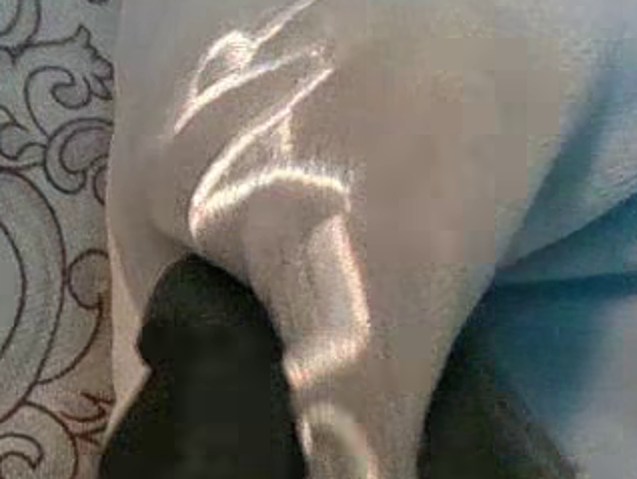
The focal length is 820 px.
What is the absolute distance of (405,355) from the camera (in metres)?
0.063

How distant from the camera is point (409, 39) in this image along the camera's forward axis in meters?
0.080

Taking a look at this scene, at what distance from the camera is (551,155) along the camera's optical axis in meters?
0.077

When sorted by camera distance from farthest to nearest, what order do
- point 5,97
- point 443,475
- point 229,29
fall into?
point 5,97
point 229,29
point 443,475

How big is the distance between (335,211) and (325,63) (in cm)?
2.1

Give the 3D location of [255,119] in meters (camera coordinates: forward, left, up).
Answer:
(0.082, 0.007, 0.012)

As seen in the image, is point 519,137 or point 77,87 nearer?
point 519,137

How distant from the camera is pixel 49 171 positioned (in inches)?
6.80

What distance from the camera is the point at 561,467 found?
0.206ft

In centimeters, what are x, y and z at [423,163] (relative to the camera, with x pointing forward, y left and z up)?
(7.1, -0.9, 0.7)

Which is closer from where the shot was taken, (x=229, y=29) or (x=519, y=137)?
(x=519, y=137)

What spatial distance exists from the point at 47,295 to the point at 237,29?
0.082 m

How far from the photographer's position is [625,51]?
88 mm

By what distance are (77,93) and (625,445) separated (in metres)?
0.145

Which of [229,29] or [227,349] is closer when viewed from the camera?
[227,349]

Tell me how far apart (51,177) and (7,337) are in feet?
0.133

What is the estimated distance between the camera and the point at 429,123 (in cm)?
7.4

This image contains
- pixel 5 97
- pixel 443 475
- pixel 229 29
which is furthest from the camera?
pixel 5 97

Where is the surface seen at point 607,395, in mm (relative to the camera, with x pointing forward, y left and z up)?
(96, -33, -18)

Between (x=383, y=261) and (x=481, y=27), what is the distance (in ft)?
0.098

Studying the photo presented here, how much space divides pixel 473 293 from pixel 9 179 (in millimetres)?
126

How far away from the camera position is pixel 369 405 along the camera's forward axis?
6.2 cm

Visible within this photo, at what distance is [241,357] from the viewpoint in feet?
0.217
